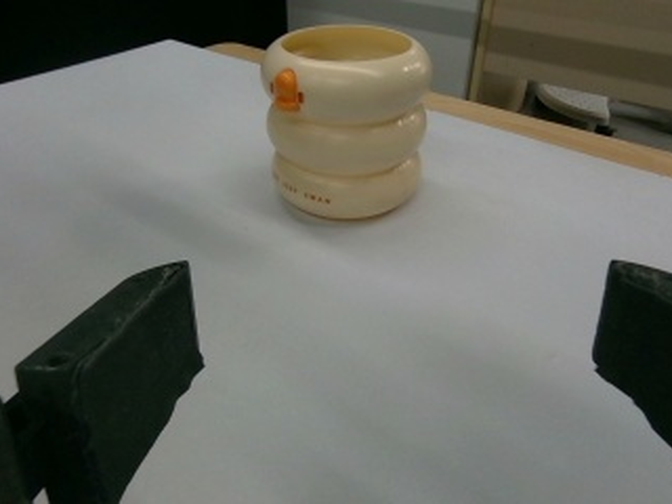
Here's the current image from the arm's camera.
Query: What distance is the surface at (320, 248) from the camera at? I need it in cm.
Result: 27.8 cm from the camera.
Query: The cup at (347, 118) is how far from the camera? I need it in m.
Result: Roughly 0.250 m.
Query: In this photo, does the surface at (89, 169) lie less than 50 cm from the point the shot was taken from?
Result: Yes.
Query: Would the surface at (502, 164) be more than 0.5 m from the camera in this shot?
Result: No.
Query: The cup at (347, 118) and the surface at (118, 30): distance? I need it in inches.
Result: Close to 44.8 in.
